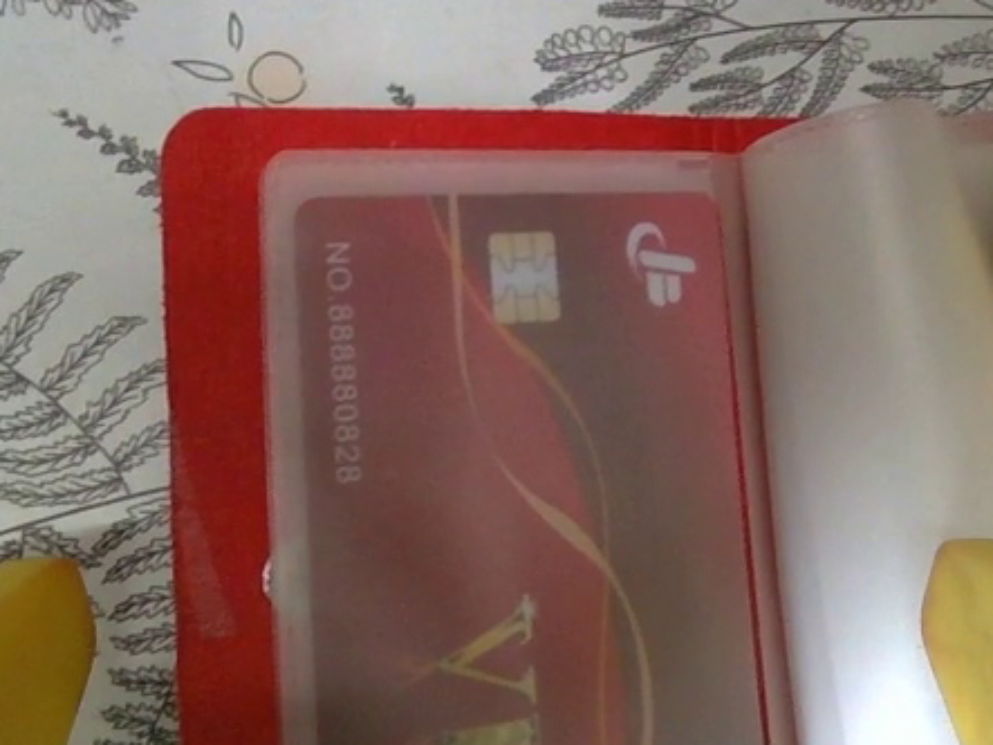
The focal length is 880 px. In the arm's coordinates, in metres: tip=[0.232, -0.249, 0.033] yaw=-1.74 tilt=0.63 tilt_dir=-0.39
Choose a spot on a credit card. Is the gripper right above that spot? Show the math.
Credit card: at (530, 595)
Spot straight below the gripper: (496, 581)
Gap right in the image ≈ 0.004 m
Gap up in the image ≈ -0.001 m
Image right, in the arm's axes = (cos(yaw), sin(yaw)) = (cos(-1.74), sin(-1.74)) = (-0.168, -0.986)
Image up, in the arm's axes = (-sin(yaw), cos(yaw)) = (0.986, -0.168)
Move = gap right × image right + gap up × image up = 0.004 × (-0.168, -0.986) + (-0.001) × (0.986, -0.168) = (-0.002, -0.004) m
New position = tip + move = (0.232, -0.249) + (-0.002, -0.004) = (0.230, -0.253) m
Length of the move = √((-0.002)² + (-0.004)²) = 0.004 m
Lined up (within 0.02 m)? 0.004 < 0.02, so yes
